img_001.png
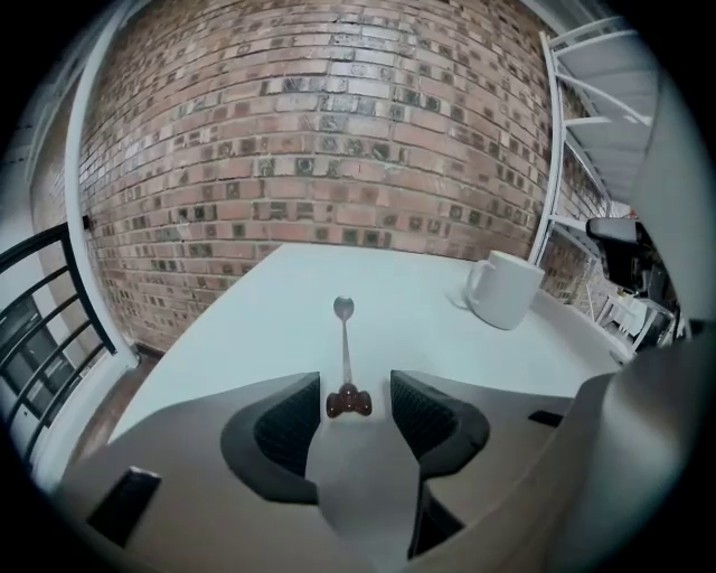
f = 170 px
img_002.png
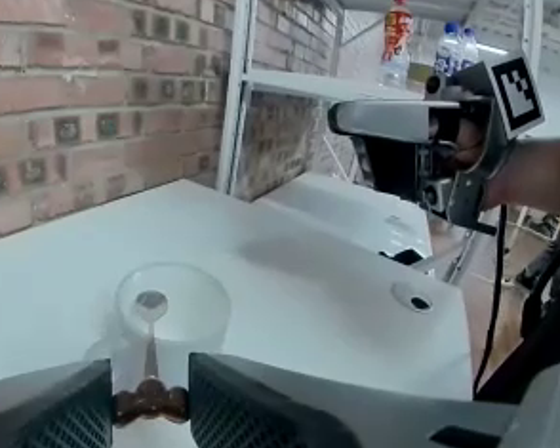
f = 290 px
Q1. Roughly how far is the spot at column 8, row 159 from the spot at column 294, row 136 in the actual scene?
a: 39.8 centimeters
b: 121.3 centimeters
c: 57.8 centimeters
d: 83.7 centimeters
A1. b

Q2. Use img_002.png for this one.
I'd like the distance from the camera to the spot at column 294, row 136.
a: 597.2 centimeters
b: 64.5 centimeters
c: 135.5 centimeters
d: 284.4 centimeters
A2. c

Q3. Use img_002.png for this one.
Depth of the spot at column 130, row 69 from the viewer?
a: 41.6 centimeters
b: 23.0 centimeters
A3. a

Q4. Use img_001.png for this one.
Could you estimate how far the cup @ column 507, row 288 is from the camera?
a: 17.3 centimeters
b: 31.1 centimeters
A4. a

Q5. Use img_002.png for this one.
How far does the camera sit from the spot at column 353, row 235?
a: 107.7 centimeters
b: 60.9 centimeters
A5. a

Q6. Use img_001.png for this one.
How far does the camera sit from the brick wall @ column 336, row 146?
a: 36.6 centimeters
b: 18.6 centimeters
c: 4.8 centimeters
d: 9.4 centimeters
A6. a

